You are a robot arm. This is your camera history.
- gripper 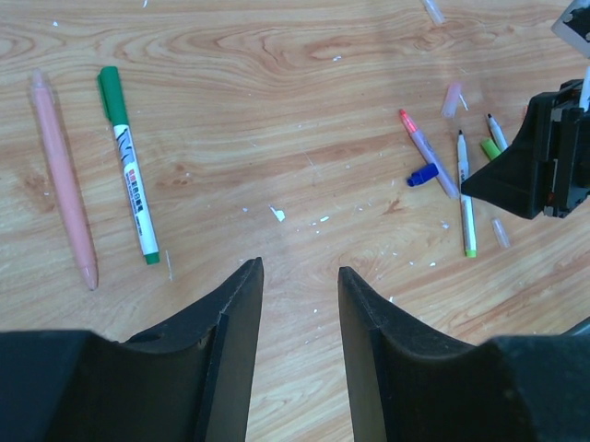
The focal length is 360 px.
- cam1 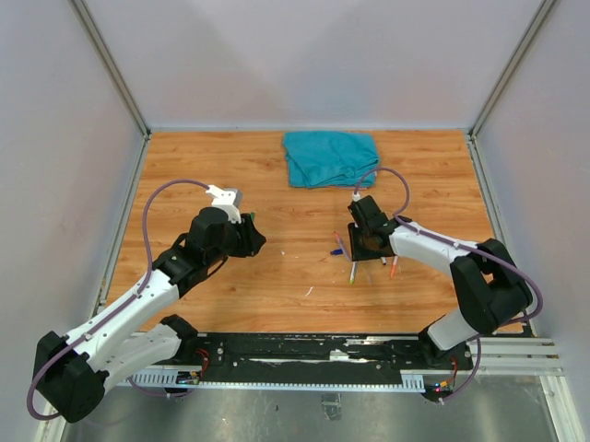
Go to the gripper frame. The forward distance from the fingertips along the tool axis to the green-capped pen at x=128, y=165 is 0.106 metres.
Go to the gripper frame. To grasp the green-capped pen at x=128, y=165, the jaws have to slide left.
